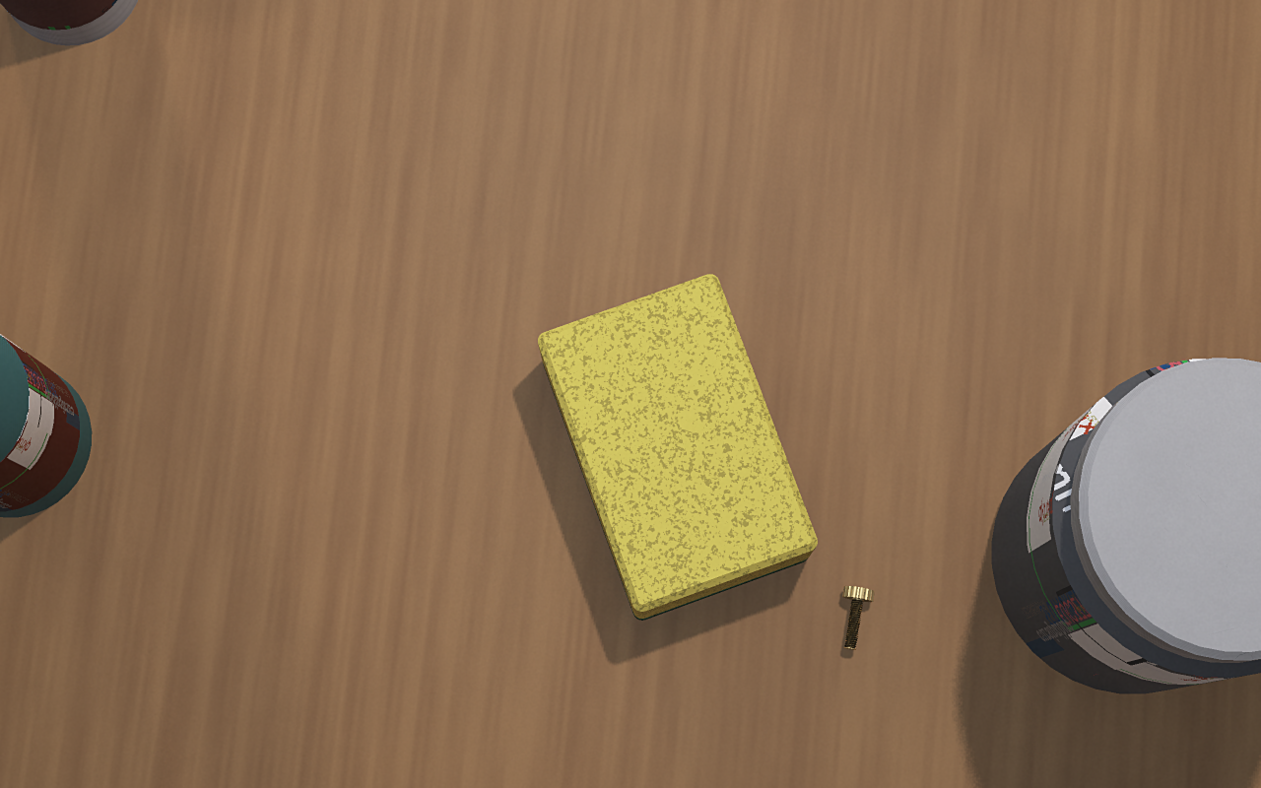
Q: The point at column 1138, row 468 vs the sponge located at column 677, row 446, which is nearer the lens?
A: the point at column 1138, row 468
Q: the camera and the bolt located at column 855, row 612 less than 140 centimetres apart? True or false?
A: true
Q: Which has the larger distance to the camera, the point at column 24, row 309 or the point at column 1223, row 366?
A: the point at column 24, row 309
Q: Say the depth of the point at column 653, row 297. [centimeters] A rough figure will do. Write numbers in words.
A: sixty-five centimetres
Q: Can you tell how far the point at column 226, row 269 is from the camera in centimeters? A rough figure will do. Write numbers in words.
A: sixty-nine centimetres
